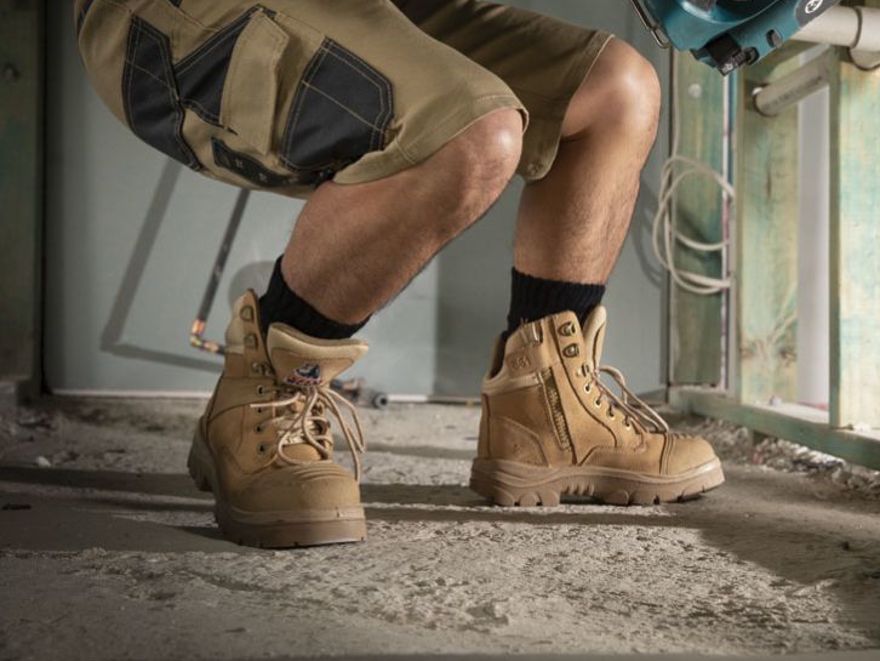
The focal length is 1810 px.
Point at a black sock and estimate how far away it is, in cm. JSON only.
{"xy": [297, 312], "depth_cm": 139.3}
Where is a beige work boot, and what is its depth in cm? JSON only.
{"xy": [280, 439], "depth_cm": 138.4}
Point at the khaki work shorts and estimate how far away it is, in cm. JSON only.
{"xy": [308, 63], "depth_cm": 135.8}
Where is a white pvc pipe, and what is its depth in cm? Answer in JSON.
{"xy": [866, 55], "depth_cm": 168.3}
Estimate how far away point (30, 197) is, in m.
2.294
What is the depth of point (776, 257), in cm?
204.5
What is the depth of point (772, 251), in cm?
204.5
